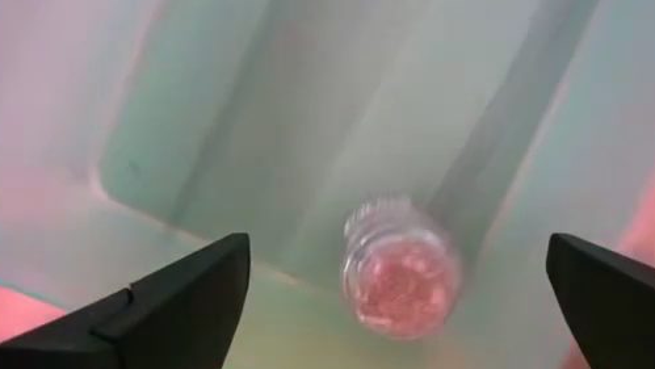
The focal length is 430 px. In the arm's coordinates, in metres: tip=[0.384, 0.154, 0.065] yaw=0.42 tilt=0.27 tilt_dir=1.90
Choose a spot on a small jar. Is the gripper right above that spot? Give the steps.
Small jar: at (402, 269)
Spot straight below the gripper: (395, 234)
Offset right in the image: about 0.001 m
Offset up in the image: about -0.009 m
Image right, in the arm's axes = (cos(yaw), sin(yaw)) = (cos(0.42), sin(0.42)) = (0.913, 0.408)
Image up, in the arm's axes = (-sin(yaw), cos(yaw)) = (-0.408, 0.913)
Move = offset right * image right + offset up * image up = 0.001 * (0.913, 0.408) + (-0.009) * (-0.408, 0.913) = (0.005, -0.008) m
New position = tip + move = (0.384, 0.154) + (0.005, -0.008) = (0.389, 0.146) m
Length of the move = sqrt(0.005^2 + (-0.008)^2) = 0.009 m
Lined up (within 0.02 m)? 0.009 < 0.02, so yes
